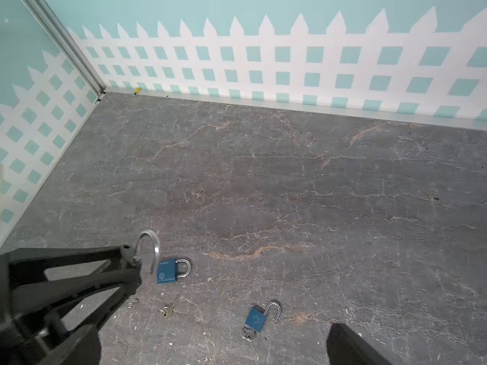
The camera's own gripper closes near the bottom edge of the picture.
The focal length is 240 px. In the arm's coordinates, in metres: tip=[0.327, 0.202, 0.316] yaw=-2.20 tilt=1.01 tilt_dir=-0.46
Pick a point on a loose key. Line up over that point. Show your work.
Loose key: at (168, 308)
Spot straight below the gripper: (265, 349)
Offset right in the picture ≈ -0.157 m
Offset up in the picture ≈ 0.060 m
Picture right, in the arm's axes = (cos(yaw), sin(yaw)) = (cos(-2.20), sin(-2.20)) = (-0.589, -0.808)
Picture up, in the arm's axes = (-sin(yaw), cos(yaw)) = (0.808, -0.589)
Move = offset right × picture right + offset up × picture up = -0.157 × (-0.589, -0.808) + 0.060 × (0.808, -0.589) = (0.141, 0.092) m
Target = tip + move = (0.327, 0.202) + (0.141, 0.092) = (0.468, 0.294) m
Distance to move = √(0.141² + 0.092²) = 0.168 m
Lined up to begin with (within 0.02 m)? 0.168 ≥ 0.02, so no
